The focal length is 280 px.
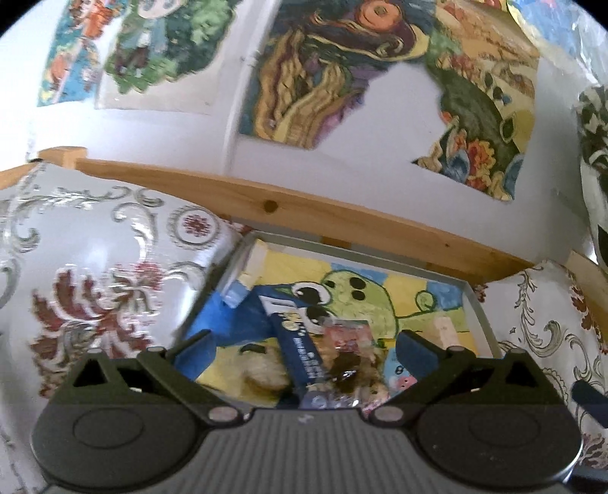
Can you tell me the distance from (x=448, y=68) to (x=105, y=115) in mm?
629

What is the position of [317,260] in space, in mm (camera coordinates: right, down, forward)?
(15, -6, 412)

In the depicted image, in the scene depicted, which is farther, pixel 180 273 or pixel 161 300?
pixel 180 273

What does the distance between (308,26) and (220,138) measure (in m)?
0.242

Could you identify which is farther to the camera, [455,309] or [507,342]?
[455,309]

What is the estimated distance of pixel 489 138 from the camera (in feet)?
1.314

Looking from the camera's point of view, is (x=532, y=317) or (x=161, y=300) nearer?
(x=161, y=300)

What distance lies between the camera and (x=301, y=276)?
38.7 centimetres

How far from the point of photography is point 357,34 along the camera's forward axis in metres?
0.339

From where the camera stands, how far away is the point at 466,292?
398 millimetres

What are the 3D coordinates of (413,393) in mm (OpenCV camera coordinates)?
(29, 35, 67)

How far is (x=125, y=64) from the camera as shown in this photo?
339 millimetres

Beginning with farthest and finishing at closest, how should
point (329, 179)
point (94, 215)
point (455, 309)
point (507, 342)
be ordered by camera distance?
point (329, 179) > point (455, 309) > point (507, 342) > point (94, 215)

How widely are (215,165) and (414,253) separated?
35.2cm

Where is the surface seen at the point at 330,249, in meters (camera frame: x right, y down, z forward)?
(0.035, -0.022, 0.412)

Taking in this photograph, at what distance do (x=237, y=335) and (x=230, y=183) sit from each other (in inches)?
8.56

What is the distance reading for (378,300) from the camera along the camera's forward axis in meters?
0.377

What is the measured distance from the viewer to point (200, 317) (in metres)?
0.255

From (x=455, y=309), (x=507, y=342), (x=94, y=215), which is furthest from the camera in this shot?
(x=455, y=309)

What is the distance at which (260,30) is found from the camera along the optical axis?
334mm

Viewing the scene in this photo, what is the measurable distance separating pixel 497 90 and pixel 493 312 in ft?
1.309

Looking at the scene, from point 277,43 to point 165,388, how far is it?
47.7 cm

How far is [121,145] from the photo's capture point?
40.6 centimetres
